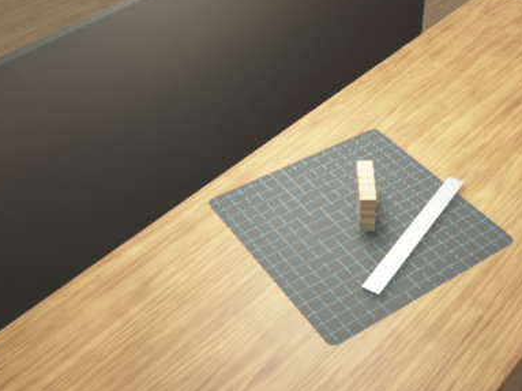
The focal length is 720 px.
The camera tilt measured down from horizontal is 42°.
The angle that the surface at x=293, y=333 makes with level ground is 0°.
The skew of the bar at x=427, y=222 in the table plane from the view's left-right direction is 53°.
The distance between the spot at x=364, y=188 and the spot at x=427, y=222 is 115 mm.
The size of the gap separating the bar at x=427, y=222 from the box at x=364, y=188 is 44 mm.
